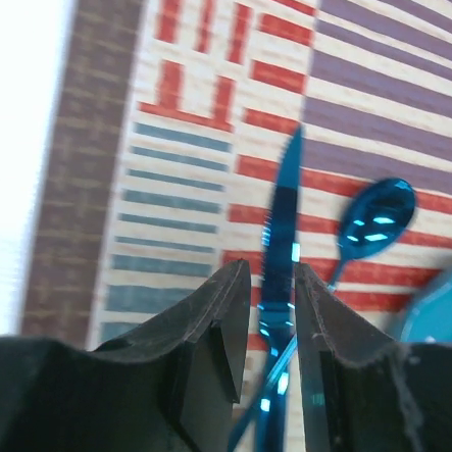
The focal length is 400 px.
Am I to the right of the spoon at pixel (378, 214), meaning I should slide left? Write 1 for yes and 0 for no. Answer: 0
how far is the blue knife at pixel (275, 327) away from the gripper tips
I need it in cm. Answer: Right now, the blue knife at pixel (275, 327) is 8.0 cm from the gripper tips.
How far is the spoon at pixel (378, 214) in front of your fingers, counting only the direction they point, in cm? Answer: Only counting the approach direction, the spoon at pixel (378, 214) is forward of the fingertip plane by 6.5 cm.
